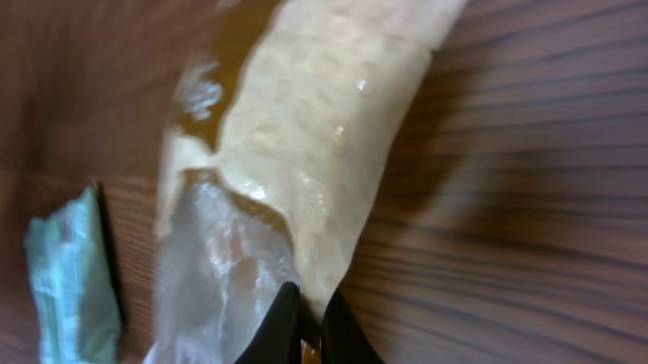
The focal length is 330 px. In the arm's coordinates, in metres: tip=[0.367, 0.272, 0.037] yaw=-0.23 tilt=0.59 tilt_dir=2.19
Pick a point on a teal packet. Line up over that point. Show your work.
Teal packet: pixel (73, 292)
Where the gripper would land: (374, 257)
Gap right in the picture ≈ -0.179 m
Gap up in the picture ≈ -0.040 m
Picture right, in the arm's axes = (cos(yaw), sin(yaw)) = (cos(-0.23), sin(-0.23)) = (0.974, -0.228)
Picture up, in the arm's axes = (-sin(yaw), cos(yaw)) = (0.228, 0.974)
Move = gap right * picture right + gap up * picture up = -0.179 * (0.974, -0.228) + (-0.040) * (0.228, 0.974) = (-0.183, 0.002) m
Target = tip + move = (0.367, 0.272) + (-0.183, 0.002) = (0.184, 0.274) m
Length of the move = sqrt((-0.183)^2 + 0.002^2) = 0.183 m
Lined up already (within 0.02 m)? 0.183 >= 0.02, so no
